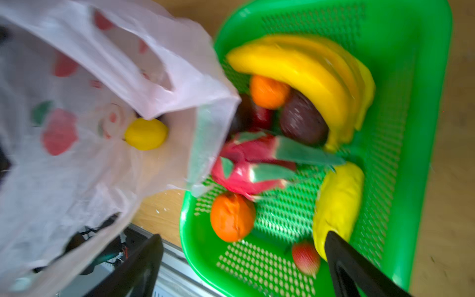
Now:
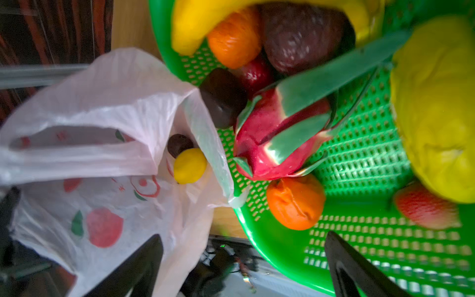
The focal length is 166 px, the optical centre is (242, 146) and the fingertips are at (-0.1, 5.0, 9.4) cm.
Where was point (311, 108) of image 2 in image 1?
[288, 162]
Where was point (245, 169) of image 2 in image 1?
[225, 171]
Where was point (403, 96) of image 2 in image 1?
[327, 190]
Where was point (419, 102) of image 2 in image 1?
[333, 197]
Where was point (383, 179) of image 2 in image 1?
[292, 232]
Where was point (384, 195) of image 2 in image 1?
[287, 243]
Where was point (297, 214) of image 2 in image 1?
[232, 226]
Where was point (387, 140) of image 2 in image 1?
[306, 210]
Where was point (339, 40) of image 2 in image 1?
[317, 140]
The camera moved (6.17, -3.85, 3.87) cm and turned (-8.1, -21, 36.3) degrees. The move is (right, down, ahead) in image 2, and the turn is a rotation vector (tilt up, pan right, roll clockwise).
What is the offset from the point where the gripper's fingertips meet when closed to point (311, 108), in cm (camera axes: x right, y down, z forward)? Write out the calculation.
Same point in image 1: (288, 162)
Lens distortion: small
Without the rotation = (288, 162) rotated by (8.1, 21, -36.3) degrees = (354, 82)
Shift in x = 354 - 311 = 43 px
Pixels from centre = 354 - 242 = 112 px
Depth = (focal length * move right - pixels from centre * move ahead) / shift = (166 * 6.17 - 112 * 3.87) / 43 = (1024.22 - 433.44) / 43 = 590.78 / 43 = 13.7 cm
Right of the camera ~ 5.6 cm
Down from the camera ~ -2.9 cm
From the fingertips = (right, down, depth) - fingertips = (5.6, -2.9, 13.7) - (-0.1, 5.0, 9.4) = (5.7, -7.9, 4.3) cm
Would closing now pinch that exact spot? no
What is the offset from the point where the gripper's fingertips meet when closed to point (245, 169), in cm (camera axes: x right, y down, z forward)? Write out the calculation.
Same point in image 1: (225, 171)
Lens distortion: small
Without the rotation = (225, 171) rotated by (8.1, 21, -36.3) degrees = (294, 135)
Shift in x = 294 - 245 = 49 px
Pixels from centre = 294 - 242 = 52 px
Depth = (focal length * move right - pixels from centre * move ahead) / shift = (166 * 6.17 - 52 * 3.87) / 49 = (1024.22 - 201.24) / 49 = 822.98 / 49 = 16.8 cm
Right of the camera = (x - centre x) * depth / focal length = (245 - 242) * 16.8 / 166 = 0.3 cm
Down from the camera = (y - centre y) * depth / focal length = (169 - 146) * 16.8 / 166 = 2.3 cm
From the fingertips = (right, down, depth) - fingertips = (0.3, 2.3, 16.8) - (-0.1, 5.0, 9.4) = (0.4, -2.7, 7.4) cm
Would closing now pinch that exact spot? no
